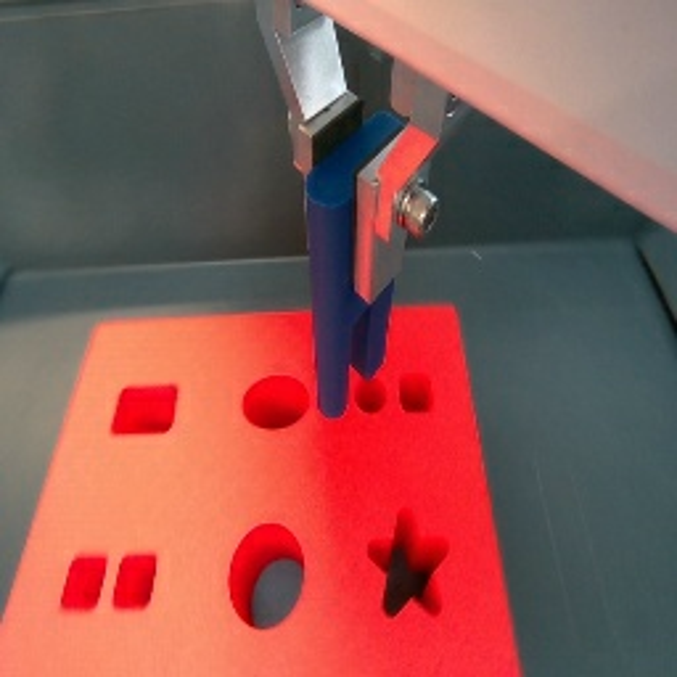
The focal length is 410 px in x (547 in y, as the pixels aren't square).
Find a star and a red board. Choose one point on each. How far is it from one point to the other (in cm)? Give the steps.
Star: at (411, 561), depth ≈ 20.9 cm
Red board: at (194, 456), depth ≈ 21.9 cm
Difference in the image plane ≈ 12.0 cm
Depth difference = 21.9 - 20.9 = 1.0 cm
Distance = sqrt(difference in the image plane^2 + depth difference^2) = sqrt(12.0^2 + 1.0^2) = 12.0 cm
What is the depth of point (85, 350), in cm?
31.5
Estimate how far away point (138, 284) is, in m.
0.344
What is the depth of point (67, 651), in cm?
17.9
